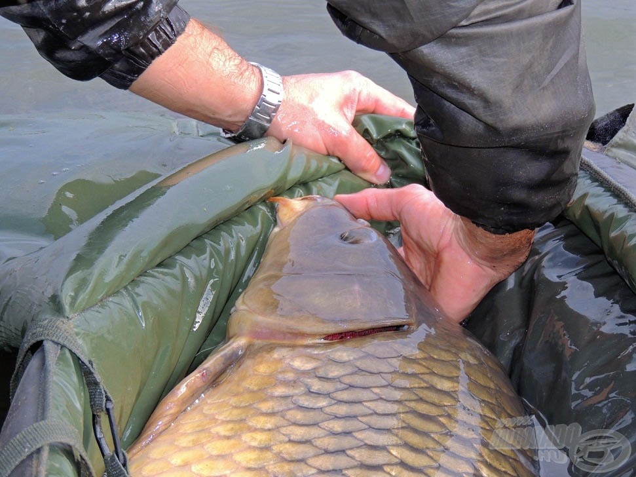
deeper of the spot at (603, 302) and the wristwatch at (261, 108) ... The wristwatch at (261, 108)
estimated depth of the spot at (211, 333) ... 77.3 cm
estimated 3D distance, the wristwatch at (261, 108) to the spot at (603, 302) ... 32.8 cm
